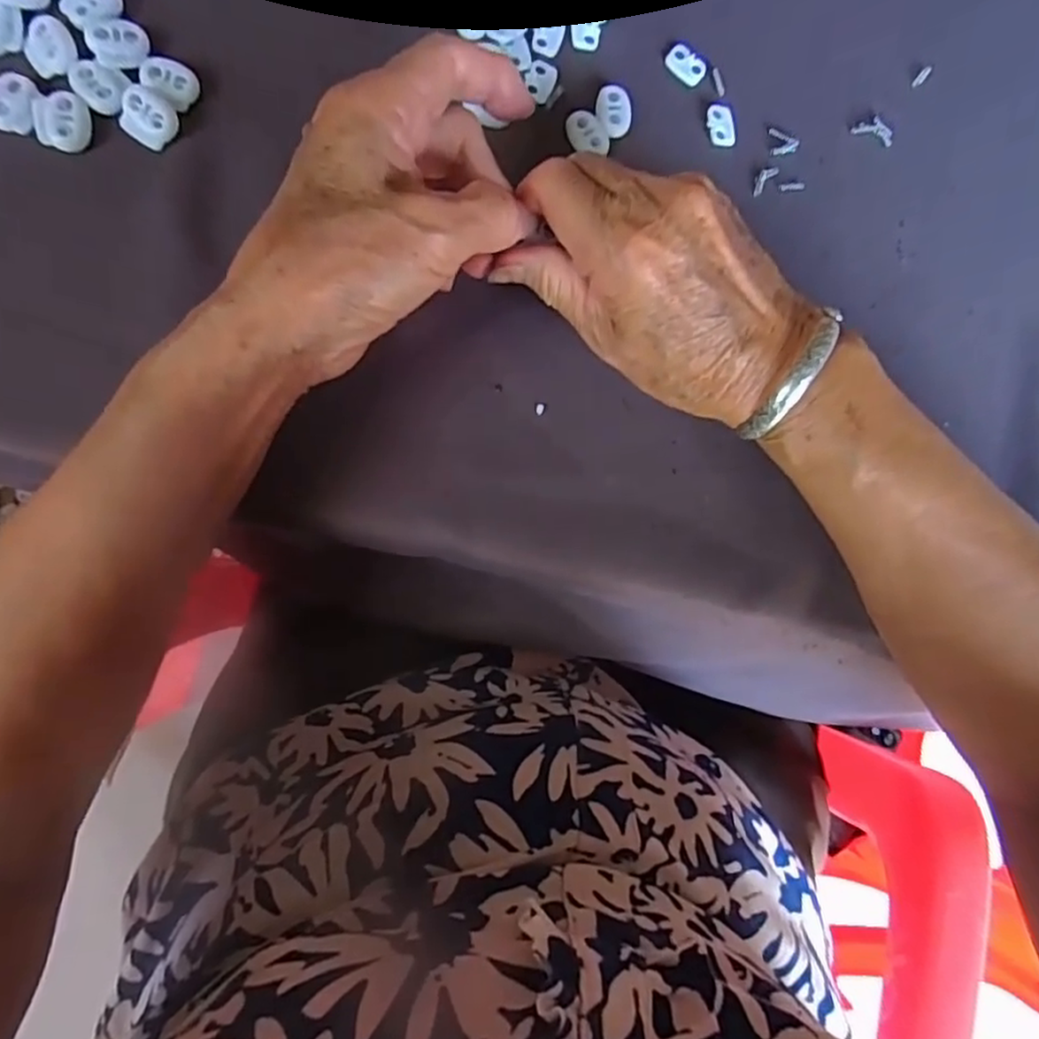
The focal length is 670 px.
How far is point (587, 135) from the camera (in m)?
0.29
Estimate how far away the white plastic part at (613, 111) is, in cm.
29.9
